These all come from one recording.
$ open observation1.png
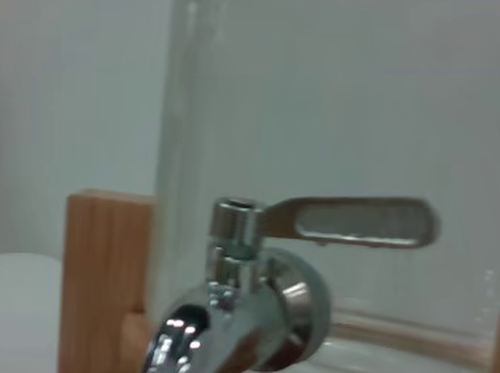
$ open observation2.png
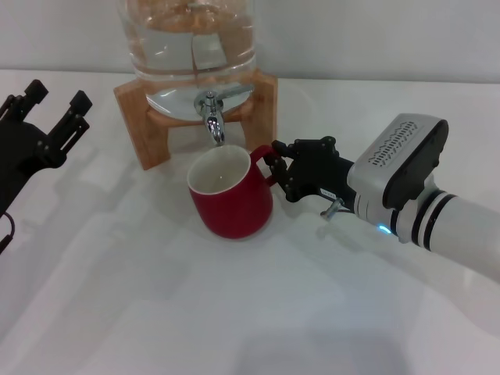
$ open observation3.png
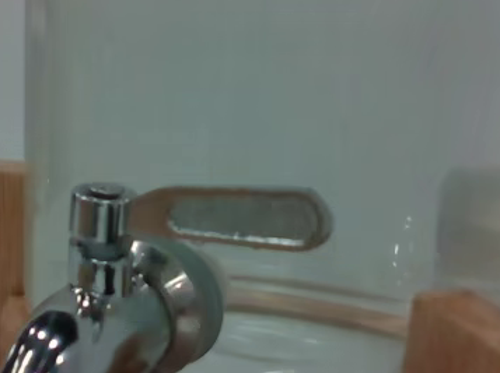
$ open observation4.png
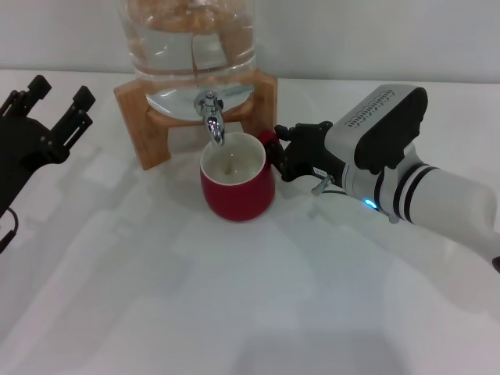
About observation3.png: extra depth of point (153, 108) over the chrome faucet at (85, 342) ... 0.031 meters.
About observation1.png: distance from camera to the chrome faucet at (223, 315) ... 0.205 meters.
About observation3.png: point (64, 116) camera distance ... 0.211 meters.
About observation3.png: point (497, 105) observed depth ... 0.234 meters.
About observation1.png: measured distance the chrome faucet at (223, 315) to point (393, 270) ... 0.055 meters.
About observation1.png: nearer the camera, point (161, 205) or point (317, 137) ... Point (317, 137).
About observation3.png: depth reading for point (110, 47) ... 0.198 meters.
